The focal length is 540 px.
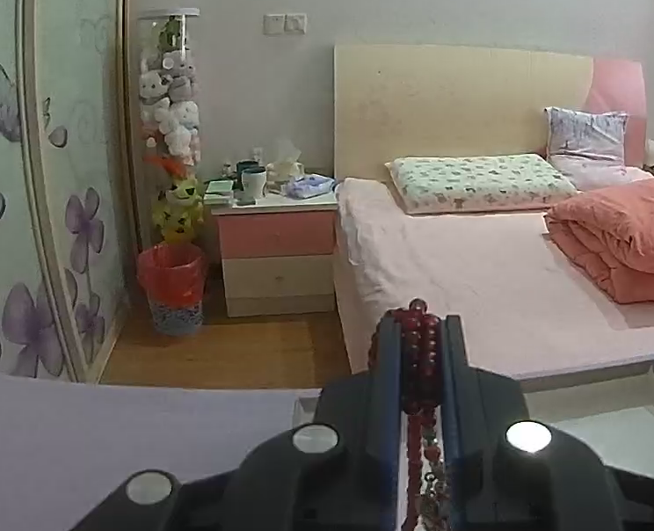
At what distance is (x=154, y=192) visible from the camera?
85.19 inches

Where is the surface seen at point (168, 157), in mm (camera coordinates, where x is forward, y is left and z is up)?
(2028, 631, 403)

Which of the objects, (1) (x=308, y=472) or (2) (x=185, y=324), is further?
(2) (x=185, y=324)

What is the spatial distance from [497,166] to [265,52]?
1.055 m

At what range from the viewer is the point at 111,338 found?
74.71 inches

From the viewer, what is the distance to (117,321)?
198.6 cm

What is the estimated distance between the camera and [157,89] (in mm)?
1905

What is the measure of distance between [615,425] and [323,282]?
5.589 ft

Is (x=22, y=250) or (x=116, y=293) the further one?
(x=116, y=293)

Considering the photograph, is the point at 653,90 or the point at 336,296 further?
the point at 653,90

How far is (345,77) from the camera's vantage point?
2.083m

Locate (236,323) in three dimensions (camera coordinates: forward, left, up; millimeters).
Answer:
(2089, 354, -226)

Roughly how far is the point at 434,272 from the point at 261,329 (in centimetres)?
83.6

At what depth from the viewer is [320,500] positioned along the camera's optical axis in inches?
2.88

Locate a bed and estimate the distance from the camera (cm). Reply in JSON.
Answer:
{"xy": [509, 261], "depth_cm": 147.2}

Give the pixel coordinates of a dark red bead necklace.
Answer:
(422,499)

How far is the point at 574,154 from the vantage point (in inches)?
82.83

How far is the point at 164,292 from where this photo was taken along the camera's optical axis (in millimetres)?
1923

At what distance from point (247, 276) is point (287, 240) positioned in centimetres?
21.1
